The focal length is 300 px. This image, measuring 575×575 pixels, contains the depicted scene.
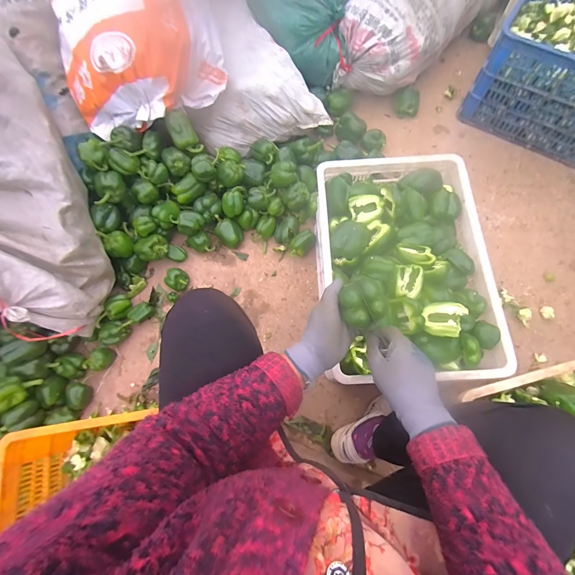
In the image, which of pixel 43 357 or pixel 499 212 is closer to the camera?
pixel 43 357

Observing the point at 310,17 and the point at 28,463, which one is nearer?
the point at 28,463

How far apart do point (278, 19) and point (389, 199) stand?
76.3 centimetres

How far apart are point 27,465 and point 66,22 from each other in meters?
1.044

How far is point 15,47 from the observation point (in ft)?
2.714

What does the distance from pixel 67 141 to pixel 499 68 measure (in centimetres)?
129.4

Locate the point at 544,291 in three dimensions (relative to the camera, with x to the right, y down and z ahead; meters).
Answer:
(0.833, 0.013, 0.968)

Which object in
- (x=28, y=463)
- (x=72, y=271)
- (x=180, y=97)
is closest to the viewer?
(x=28, y=463)

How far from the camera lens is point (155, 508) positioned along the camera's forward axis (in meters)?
0.236

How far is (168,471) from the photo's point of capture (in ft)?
0.915

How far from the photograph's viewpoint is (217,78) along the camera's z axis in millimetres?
821

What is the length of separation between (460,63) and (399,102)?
1.092 feet

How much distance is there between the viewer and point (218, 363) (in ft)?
1.456

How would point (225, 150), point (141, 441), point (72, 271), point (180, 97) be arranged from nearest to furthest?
point (141, 441)
point (72, 271)
point (180, 97)
point (225, 150)

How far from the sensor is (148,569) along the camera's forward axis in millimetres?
176

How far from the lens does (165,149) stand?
2.915 ft

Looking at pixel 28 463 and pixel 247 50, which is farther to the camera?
pixel 247 50

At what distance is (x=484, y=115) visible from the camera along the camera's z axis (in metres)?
1.048

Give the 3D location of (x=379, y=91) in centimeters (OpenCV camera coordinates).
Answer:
(33.9, -72.0, 109.9)

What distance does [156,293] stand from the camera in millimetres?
927

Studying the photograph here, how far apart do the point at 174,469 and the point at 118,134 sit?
36.21 inches

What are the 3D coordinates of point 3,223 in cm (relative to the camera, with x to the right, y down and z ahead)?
(-65.2, -14.7, 68.7)

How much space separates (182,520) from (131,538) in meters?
0.037
